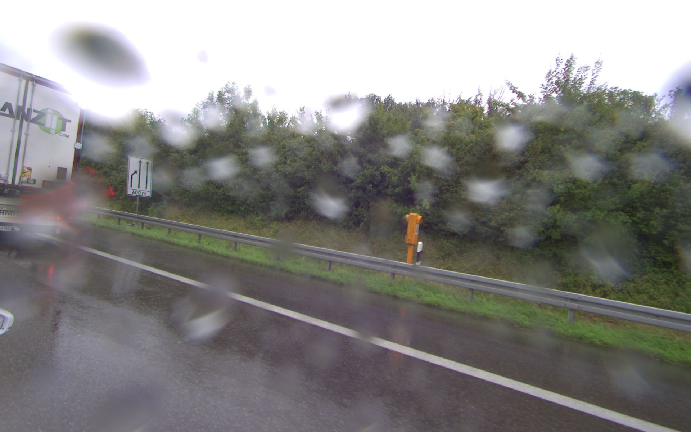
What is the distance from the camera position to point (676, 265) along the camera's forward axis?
9.58 meters

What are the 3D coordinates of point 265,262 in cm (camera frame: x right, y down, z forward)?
(-252, 110, 1094)

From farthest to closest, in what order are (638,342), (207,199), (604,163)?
(207,199) > (604,163) > (638,342)

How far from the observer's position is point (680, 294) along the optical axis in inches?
349

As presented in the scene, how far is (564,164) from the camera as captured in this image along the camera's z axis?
37.0ft

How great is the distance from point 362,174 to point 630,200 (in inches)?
336

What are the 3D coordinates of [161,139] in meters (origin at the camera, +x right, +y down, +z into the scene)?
(-11.87, -5.31, 22.69)

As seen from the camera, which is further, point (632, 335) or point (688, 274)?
point (688, 274)

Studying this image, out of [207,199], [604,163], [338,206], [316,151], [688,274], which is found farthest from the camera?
[207,199]

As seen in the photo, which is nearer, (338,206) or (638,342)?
(638,342)

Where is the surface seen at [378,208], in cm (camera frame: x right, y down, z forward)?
(130, -69, 1486)

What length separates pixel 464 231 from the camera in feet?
39.8

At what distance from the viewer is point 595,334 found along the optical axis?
6.65 meters

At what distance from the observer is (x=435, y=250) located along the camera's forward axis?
12.8 meters

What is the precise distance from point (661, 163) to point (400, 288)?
26.4ft

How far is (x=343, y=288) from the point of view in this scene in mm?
9409

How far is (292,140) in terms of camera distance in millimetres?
18888

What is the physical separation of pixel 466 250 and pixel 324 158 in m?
7.04

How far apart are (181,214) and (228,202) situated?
3.73m

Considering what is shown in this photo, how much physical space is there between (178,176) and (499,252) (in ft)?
58.0

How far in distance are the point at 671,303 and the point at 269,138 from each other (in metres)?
16.1

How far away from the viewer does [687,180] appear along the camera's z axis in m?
9.22

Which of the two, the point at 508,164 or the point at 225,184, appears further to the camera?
the point at 225,184
